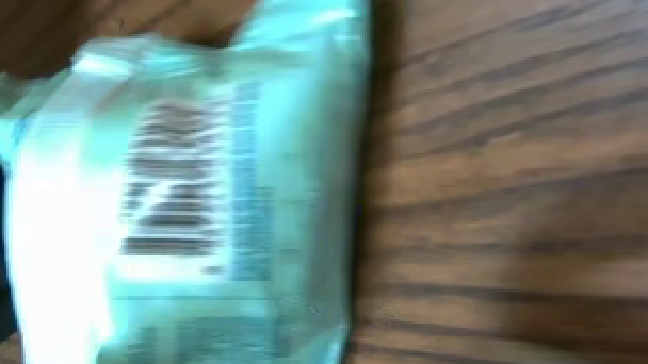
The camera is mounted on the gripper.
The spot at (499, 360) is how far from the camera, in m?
About 0.110 metres
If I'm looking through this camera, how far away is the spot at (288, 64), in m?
About 0.100 metres
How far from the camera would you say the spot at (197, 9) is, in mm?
About 126 millimetres
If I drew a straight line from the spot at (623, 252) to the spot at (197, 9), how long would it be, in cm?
About 8.1 centimetres
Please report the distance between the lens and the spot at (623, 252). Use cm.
About 9.3 centimetres
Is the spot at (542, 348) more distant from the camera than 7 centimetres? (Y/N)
Y
